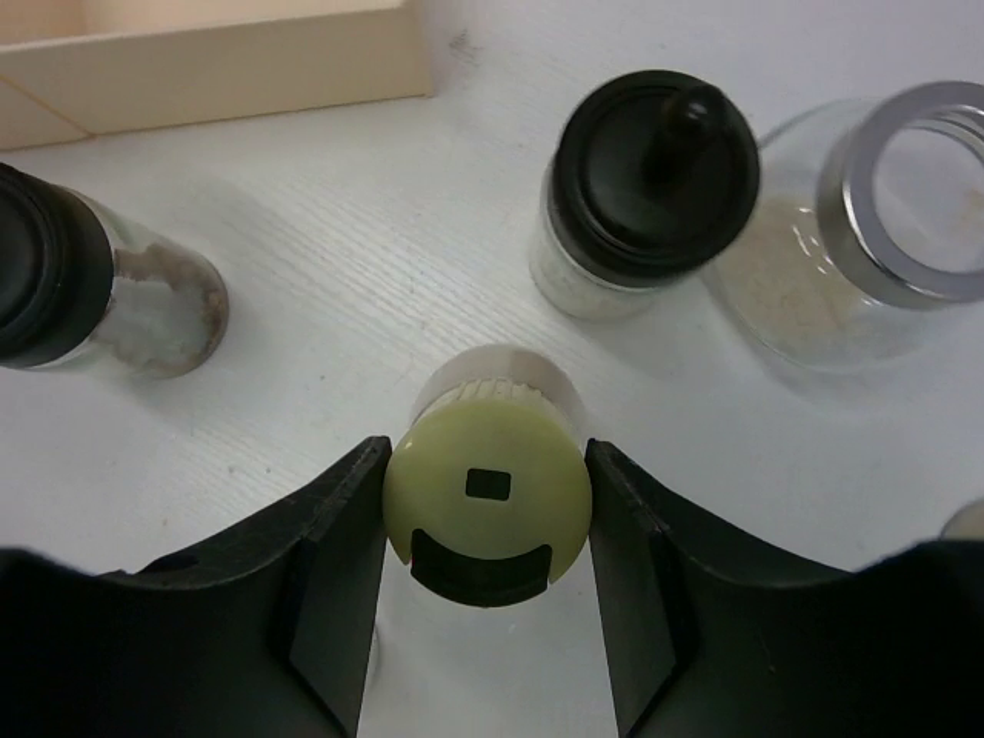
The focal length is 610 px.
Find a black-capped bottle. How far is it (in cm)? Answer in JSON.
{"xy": [654, 176], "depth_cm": 17.1}
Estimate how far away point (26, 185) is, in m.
0.177
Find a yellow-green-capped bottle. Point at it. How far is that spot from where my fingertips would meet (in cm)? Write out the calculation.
Where the fingertips would meet: at (486, 451), depth ≈ 14.9 cm
Yellow-green-capped bottle: at (488, 495), depth ≈ 12.8 cm
Forward = object depth - fingertip depth = 12.8 - 14.9 = -2.1 cm
Right of the fingertips ≈ 0.0 cm
Down from the fingertips ≈ 0.7 cm
Straight-line distance = sqrt(forward^2 + right^2 + down^2) = sqrt((-2.1)^2 + 0.0^2 + 0.7^2) = 2.2 cm
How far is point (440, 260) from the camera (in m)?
0.285
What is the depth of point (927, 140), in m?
0.185
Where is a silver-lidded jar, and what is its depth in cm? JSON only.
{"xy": [907, 202], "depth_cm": 18.6}
